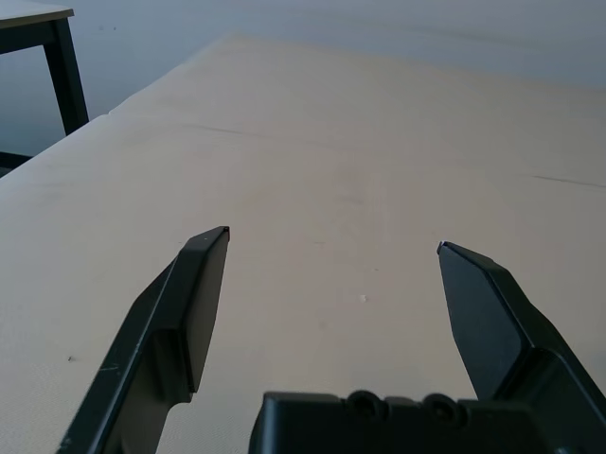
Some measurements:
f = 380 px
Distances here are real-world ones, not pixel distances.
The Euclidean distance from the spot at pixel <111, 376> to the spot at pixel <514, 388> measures 8.6 centimetres.
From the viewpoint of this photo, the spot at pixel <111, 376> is 6.8 centimetres away.
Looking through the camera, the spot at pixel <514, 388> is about 8.5 centimetres away.
